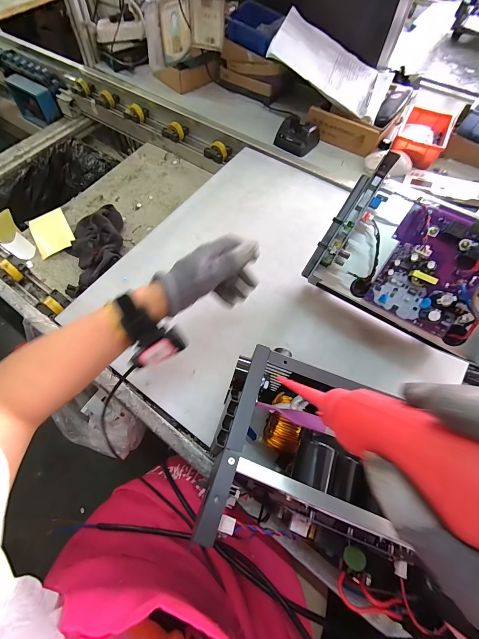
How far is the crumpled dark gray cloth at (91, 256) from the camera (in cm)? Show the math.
Edge pixels: (112, 205), (72, 297)
Actual span: about 22.1 cm
Span in pixels = sqrt((112 - 72)^2 + (297 - 205)^2) = 100 px
Focal length: about 280 px
Depth = focal length * actual span / span in pixels = 280 * 22.1 / 100 = 61.9 cm
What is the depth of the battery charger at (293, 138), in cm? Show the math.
Edge pixels: (279, 127), (317, 145)
Actual span: about 9.8 cm
Span in pixels = sqrt((317 - 279)^2 + (145 - 127)^2) = 42 px
Depth = focal length * actual span / span in pixels = 280 * 9.8 / 42 = 65.3 cm
